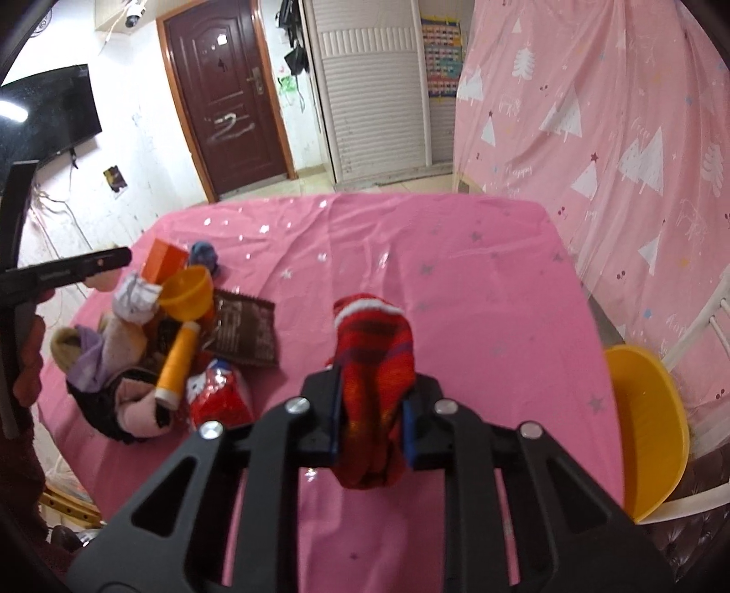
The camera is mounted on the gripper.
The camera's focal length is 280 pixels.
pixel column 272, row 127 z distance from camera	2.10 m
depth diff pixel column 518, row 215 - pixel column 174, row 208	-1.82 m
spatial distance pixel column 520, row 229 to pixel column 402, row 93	1.91 m
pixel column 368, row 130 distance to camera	1.77 m
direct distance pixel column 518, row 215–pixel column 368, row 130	1.84 m
